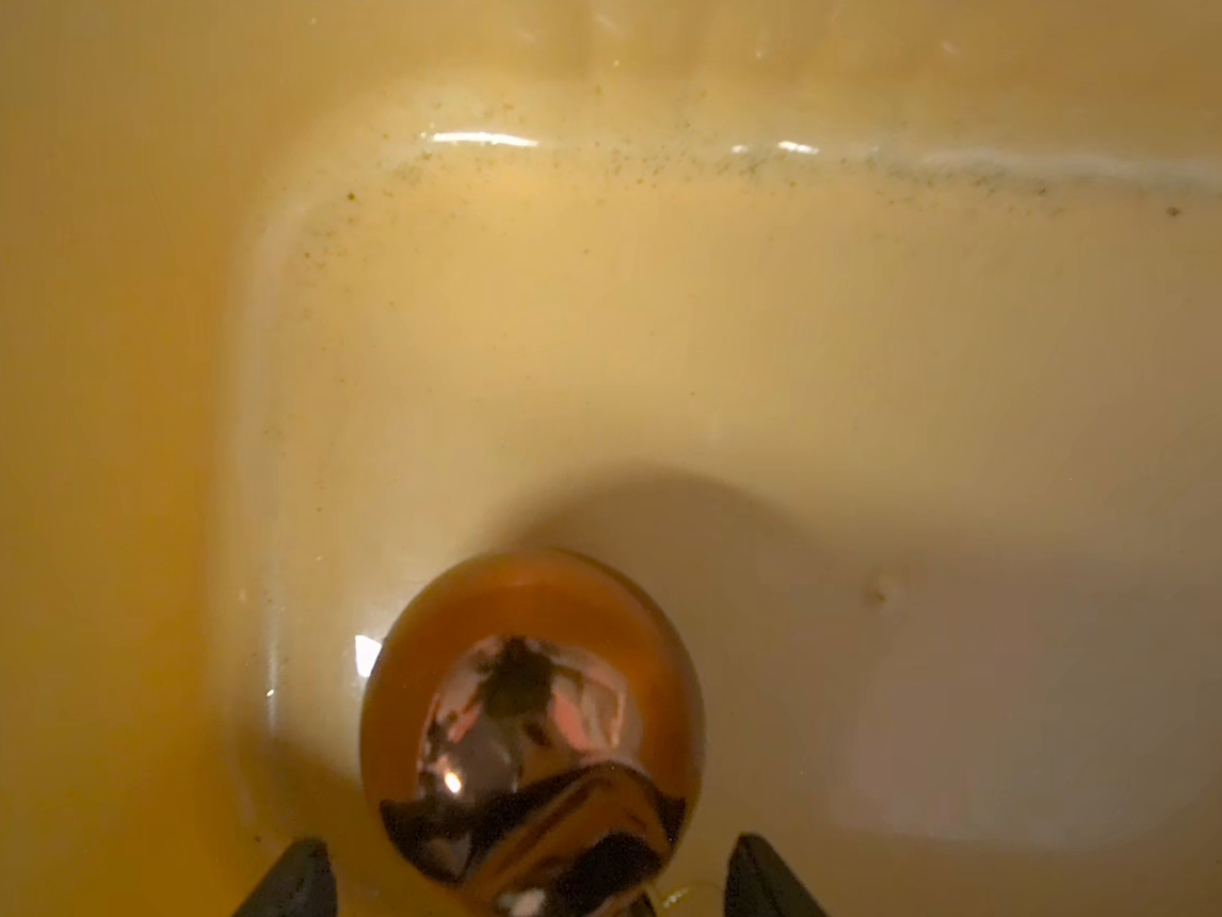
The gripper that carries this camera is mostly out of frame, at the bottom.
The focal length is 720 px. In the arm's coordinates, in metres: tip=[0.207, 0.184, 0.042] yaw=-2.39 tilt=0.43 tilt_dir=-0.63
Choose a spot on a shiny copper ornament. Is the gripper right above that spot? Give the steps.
Shiny copper ornament: at (531, 743)
Going straight down, the gripper lands at: (540, 898)
Error right in the image: about 0.000 m
Error up in the image: about 0.023 m
Image right, in the arm's axes = (cos(yaw), sin(yaw)) = (cos(-2.39), sin(-2.39)) = (-0.731, -0.683)
Image up, in the arm's axes = (-sin(yaw), cos(yaw)) = (0.683, -0.731)
Move = error right * image right + error up * image up = 0.000 * (-0.731, -0.683) + 0.023 * (0.683, -0.731) = (0.016, -0.017) m
Target = tip + move = (0.207, 0.184) + (0.016, -0.017) = (0.223, 0.167) m
Distance to move = sqrt(0.016^2 + (-0.017)^2) = 0.023 m
Lined up (within 0.02 m)? 0.023 >= 0.02, so no
